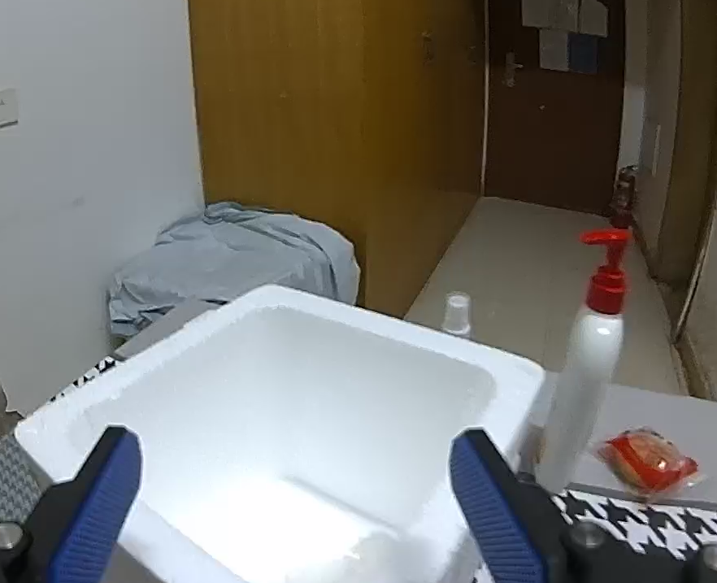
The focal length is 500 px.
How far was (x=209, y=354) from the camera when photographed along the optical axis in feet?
0.819

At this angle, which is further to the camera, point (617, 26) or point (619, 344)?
point (617, 26)

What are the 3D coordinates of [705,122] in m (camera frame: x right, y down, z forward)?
(1.813, -0.858, 1.998)

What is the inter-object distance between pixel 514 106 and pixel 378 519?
3666 mm

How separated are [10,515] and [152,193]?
1.252 metres

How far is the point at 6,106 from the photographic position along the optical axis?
2.836 feet

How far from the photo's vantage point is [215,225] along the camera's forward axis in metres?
1.521

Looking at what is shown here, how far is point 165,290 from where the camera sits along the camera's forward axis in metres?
1.182

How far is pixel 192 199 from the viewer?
5.179 feet

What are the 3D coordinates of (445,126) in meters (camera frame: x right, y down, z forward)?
(0.442, -0.804, 2.334)

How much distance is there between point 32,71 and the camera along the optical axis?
90.1 centimetres

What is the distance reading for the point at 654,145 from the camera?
2.666m

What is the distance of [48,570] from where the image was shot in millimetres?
60

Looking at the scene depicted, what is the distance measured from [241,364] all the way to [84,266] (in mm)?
1142

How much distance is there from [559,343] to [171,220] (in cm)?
156.9

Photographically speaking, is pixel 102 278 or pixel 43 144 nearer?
pixel 43 144

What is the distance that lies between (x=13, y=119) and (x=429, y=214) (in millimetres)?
1732

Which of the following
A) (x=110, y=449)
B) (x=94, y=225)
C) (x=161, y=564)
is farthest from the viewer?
(x=94, y=225)

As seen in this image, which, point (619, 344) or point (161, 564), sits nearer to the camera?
point (161, 564)

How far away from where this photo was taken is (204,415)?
0.831ft

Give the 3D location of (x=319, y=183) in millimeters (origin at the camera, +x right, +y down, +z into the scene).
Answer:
(-114, -323, 1463)

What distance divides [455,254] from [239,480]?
100.76 inches

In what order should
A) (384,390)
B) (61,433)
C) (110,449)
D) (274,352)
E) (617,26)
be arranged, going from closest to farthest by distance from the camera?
(110,449)
(61,433)
(384,390)
(274,352)
(617,26)
